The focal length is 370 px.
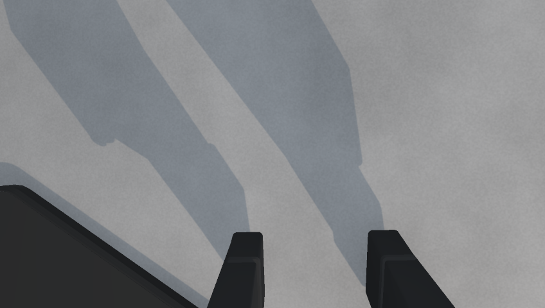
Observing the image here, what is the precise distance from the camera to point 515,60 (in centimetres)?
12.0

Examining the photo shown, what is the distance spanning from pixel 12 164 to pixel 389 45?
0.146m

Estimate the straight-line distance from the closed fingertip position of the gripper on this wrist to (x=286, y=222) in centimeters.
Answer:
1.7

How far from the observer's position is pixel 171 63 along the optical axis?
134mm

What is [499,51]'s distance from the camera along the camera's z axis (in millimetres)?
120

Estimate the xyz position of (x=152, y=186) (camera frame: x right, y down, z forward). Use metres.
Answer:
(-0.044, 0.012, 0.134)

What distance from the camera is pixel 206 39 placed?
132 millimetres

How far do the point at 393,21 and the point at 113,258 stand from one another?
0.126 m

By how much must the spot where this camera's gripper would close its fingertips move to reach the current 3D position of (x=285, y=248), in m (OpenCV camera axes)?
(-0.010, -0.003, 0.007)

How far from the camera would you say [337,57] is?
0.126 m

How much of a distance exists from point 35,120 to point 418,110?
0.459 ft

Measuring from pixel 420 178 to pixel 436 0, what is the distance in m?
0.059

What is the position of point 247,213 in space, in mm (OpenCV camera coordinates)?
(-9, 21, 130)

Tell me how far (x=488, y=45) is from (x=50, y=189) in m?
0.163

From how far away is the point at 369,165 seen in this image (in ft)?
0.409

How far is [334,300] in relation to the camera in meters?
0.125

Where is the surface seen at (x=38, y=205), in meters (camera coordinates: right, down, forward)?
(-0.084, 0.019, 0.132)

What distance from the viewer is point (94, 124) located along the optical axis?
5.39 inches

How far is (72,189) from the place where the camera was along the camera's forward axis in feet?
0.452

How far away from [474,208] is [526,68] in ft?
0.159
